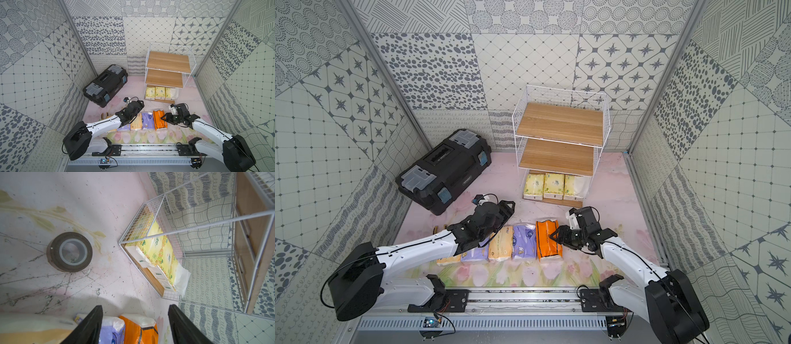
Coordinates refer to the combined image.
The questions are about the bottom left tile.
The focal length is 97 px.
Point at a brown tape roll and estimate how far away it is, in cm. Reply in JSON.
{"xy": [69, 251], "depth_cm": 15.6}
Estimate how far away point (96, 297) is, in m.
0.196
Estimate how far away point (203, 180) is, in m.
0.381
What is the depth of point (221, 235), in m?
0.575
